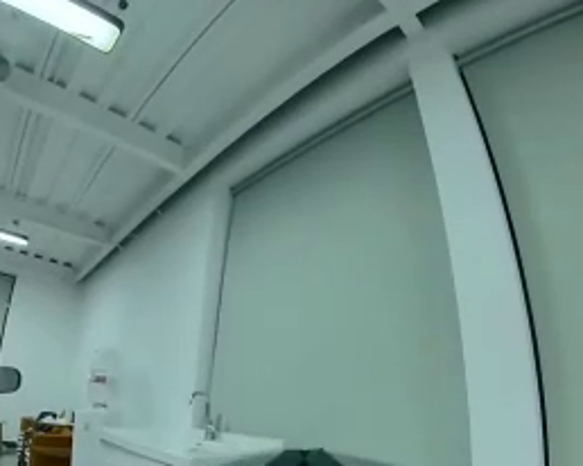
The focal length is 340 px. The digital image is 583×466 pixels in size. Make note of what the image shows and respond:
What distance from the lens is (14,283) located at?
4399 millimetres

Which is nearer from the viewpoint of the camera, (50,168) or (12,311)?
(50,168)

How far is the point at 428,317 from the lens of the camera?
1.22 metres

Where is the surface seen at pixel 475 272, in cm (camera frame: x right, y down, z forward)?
(60.5, 11.7, 103.0)

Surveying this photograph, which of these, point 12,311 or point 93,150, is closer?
point 93,150

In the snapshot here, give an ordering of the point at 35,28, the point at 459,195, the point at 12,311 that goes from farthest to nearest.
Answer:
the point at 12,311
the point at 35,28
the point at 459,195

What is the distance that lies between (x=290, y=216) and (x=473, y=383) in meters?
1.38

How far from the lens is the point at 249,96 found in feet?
7.33

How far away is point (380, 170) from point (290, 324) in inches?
35.51

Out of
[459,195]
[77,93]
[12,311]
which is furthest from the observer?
[12,311]

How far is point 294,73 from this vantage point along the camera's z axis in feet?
6.17

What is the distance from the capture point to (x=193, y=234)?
99.11 inches

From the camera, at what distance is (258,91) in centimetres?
218.4

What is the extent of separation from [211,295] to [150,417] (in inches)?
40.34

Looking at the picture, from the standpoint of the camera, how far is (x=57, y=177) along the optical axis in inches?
117.26

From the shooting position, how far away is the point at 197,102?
2.28 metres

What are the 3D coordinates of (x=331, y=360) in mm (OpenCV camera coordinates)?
(179, 574, 1458)

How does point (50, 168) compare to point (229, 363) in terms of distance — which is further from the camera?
point (50, 168)

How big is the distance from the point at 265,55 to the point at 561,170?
5.429ft

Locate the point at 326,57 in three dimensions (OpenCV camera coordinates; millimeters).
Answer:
(181, -944, 1767)

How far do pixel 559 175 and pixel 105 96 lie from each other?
261.5 centimetres

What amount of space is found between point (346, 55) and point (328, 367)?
1.58m

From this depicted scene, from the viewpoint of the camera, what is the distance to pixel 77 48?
1.83 meters
